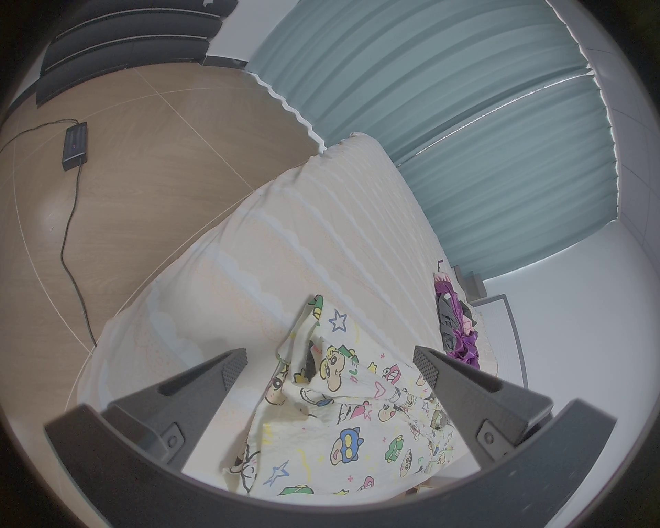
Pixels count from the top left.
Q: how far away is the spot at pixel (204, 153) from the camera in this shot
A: Maybe 581 mm.
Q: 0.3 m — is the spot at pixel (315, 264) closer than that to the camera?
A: Yes.
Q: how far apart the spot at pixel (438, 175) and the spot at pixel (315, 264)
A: Just about 1568 mm.
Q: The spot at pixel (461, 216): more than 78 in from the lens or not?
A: No.
